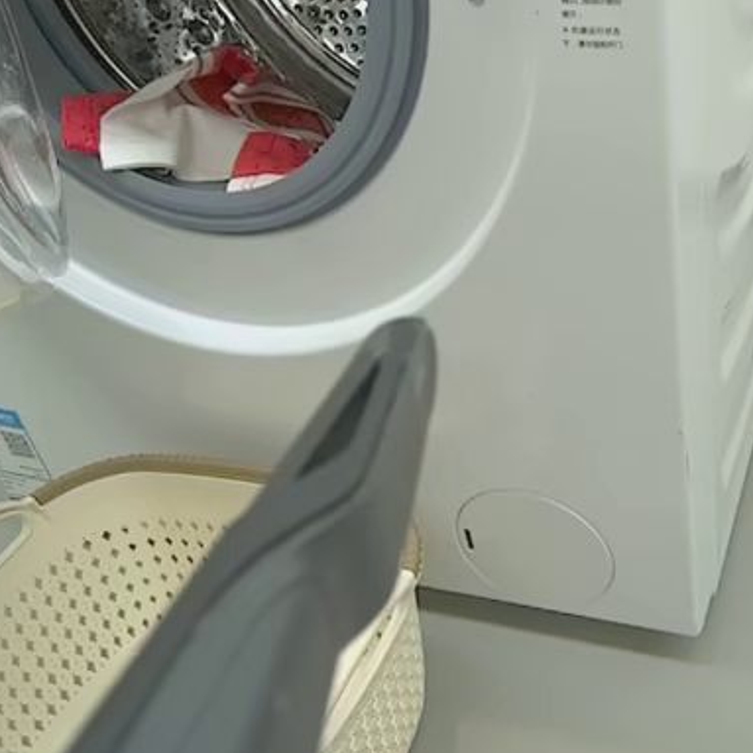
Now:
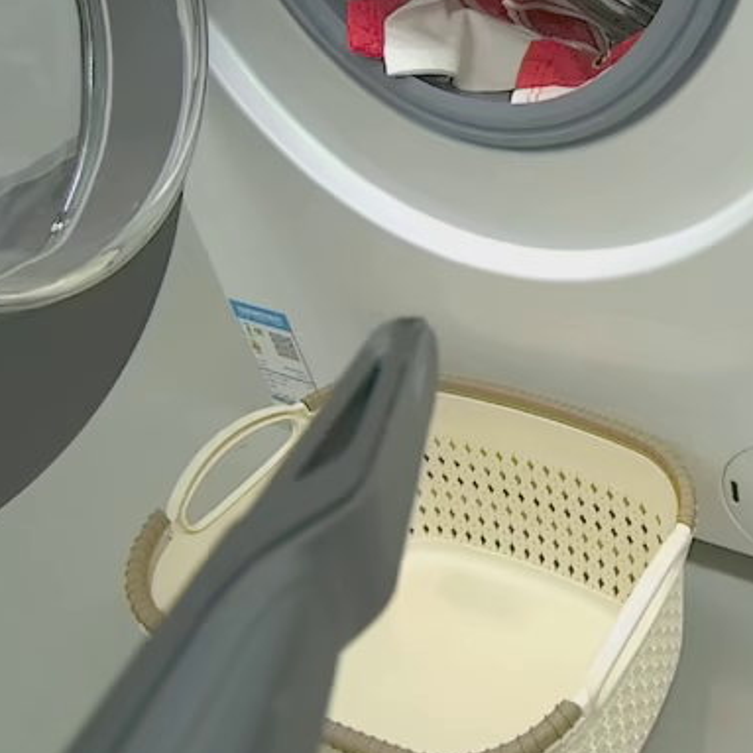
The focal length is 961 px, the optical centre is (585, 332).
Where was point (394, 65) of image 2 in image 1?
[110, 160]
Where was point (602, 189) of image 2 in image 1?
[319, 267]
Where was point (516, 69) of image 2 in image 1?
[233, 160]
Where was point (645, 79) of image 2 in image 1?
[344, 167]
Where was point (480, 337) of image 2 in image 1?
[213, 414]
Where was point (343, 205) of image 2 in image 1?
[70, 294]
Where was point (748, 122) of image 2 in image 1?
[438, 202]
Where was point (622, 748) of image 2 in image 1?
out of view
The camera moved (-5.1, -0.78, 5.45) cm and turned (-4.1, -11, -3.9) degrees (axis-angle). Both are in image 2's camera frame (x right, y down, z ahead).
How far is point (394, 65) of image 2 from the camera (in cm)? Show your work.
In image 1: (110, 160)
Lens distortion: small
Without the rotation = (110, 160) rotated by (4.1, 11, 3.9) degrees = (330, 78)
Disparity in x = 330 - 394 = -64 px
Pixels from centre = 330 - 585 = -255 px
Depth = (focal length * move right - pixels from centre * move ahead) / disparity = (961 * (-5.1) - (-255) * 5.45) / (-64) = (-4901.1 - (-1389.75)) / (-64) = -3511.35 / (-64) = 54.9 cm
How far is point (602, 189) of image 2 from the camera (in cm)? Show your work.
In image 1: (319, 267)
Lens distortion: small
Without the rotation = (319, 267) rotated by (4.1, 11, 3.9) degrees = (516, 189)
Disparity in x = 516 - 602 = -86 px
Pixels from centre = 516 - 585 = -69 px
Depth = (focal length * move right - pixels from centre * move ahead) / disparity = (961 * (-5.1) - (-69) * 5.45) / (-86) = (-4901.1 - (-376.05)) / (-86) = -4525.05 / (-86) = 52.6 cm
